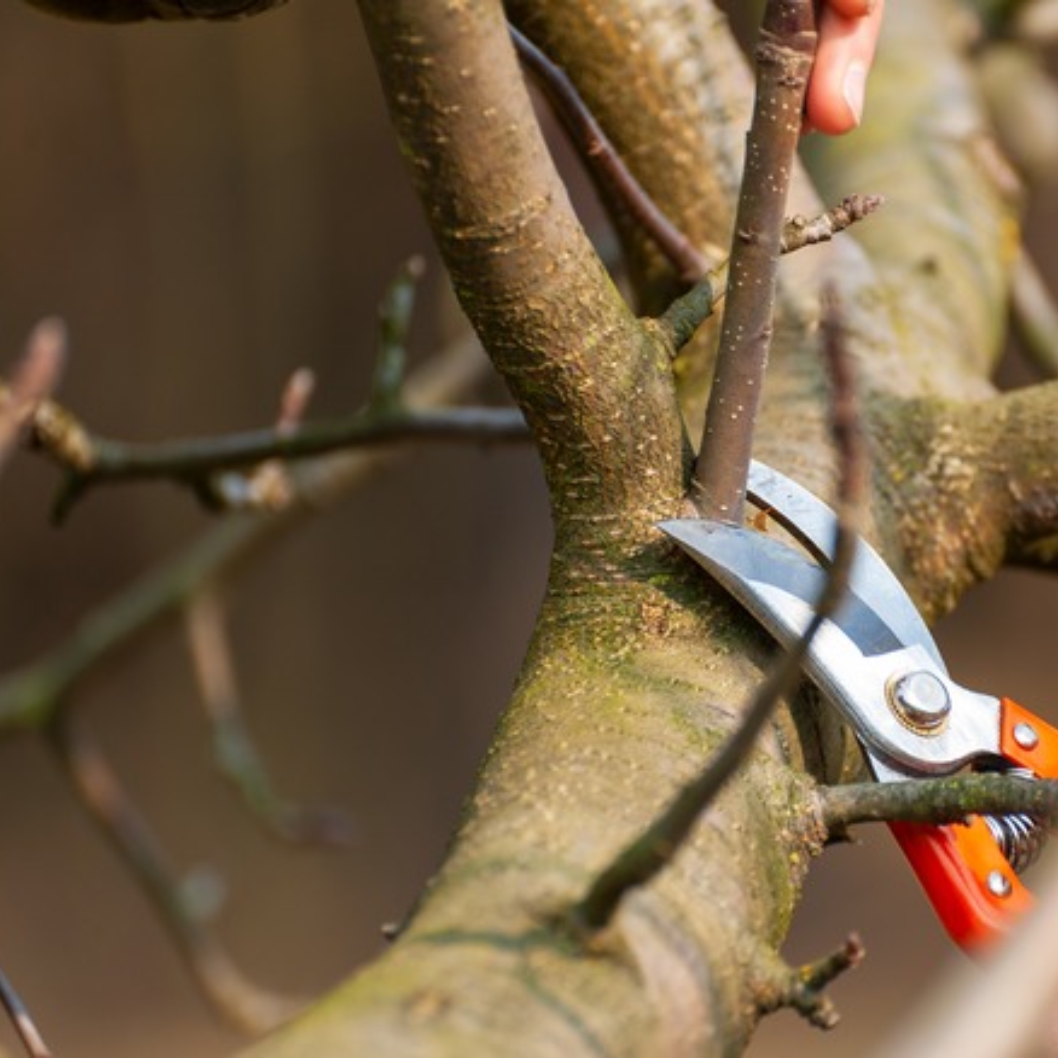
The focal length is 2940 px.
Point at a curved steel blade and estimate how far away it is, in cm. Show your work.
Position in the image: (841, 646)
Edge pixels: (675, 520), (977, 757)
Apparent span = sqrt((977 - 675)^2 + (757 - 520)^2) = 384 px
True span ≈ 7.9 cm
Depth = focal length * true span / apparent span = 2940 * 7.9 / 384 = 60.5 cm
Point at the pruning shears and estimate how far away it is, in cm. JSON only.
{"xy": [916, 708], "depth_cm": 61.2}
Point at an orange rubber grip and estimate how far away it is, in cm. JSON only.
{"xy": [1003, 897], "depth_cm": 60.0}
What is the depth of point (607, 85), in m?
0.734
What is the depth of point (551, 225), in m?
0.573
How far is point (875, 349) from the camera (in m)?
0.757
